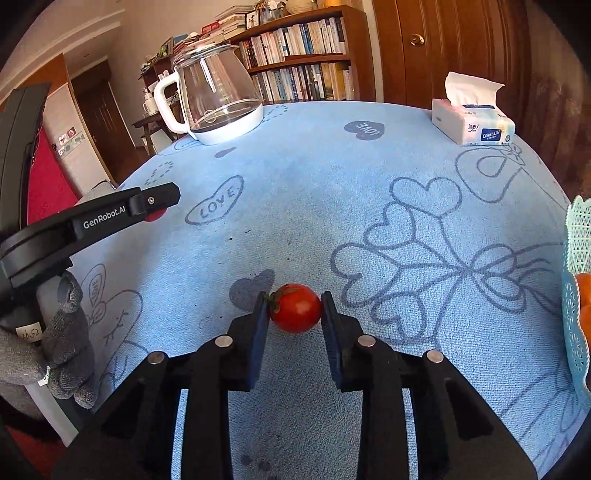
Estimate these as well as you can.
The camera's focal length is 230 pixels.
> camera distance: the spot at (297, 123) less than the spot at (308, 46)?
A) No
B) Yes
B
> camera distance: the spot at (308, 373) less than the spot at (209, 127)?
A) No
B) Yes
B
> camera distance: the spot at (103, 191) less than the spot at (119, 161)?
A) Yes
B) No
A
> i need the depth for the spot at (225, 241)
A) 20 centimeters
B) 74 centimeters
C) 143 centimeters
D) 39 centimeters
A
